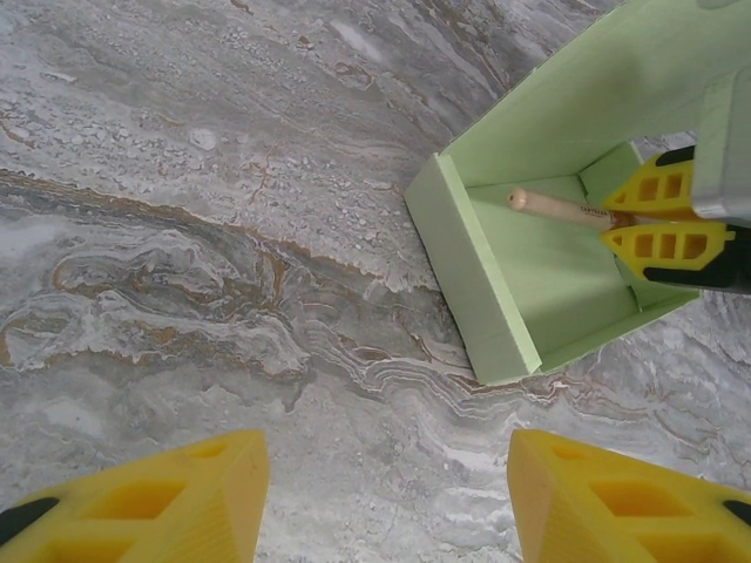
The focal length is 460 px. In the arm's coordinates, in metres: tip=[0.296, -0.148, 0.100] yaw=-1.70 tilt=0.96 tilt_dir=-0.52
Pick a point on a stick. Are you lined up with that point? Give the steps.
Stick: pixel (561, 208)
Where the gripper would land if it went straight down: (272, 467)
Offset right in the image ≈ 0.112 m
Offset up in the image ≈ 0.112 m
Image right, in the arm's axes = (cos(yaw), sin(yaw)) = (cos(-1.70), sin(-1.70)) = (-0.129, -0.992)
Image up, in the arm's axes = (-sin(yaw), cos(yaw)) = (0.992, -0.129)
Move = offset right × image right + offset up × image up = 0.112 × (-0.129, -0.992) + 0.112 × (0.992, -0.129) = (0.097, -0.126) m
Target = tip + move = (0.296, -0.148) + (0.097, -0.126) = (0.393, -0.274) m
Distance to move = √(0.097² + (-0.126)²) = 0.159 m
Lined up (within 0.02 m)? 0.159 ≥ 0.02, so no
